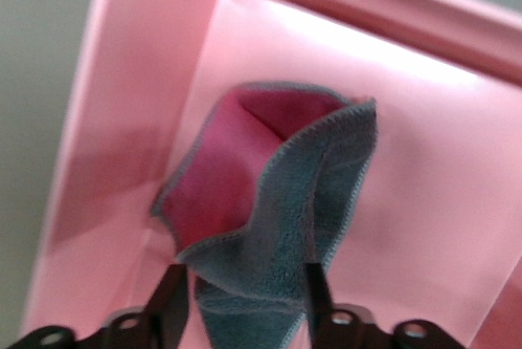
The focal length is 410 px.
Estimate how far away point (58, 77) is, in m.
0.269
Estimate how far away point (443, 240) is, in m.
0.242
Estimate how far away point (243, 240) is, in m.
0.217
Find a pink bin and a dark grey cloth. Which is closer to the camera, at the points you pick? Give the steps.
Pink bin: at (146, 17), depth: about 17.8 cm
Dark grey cloth: at (280, 196), depth: about 20.2 cm
Compare the depths: 17.8 < 20.2
Closer: pink bin
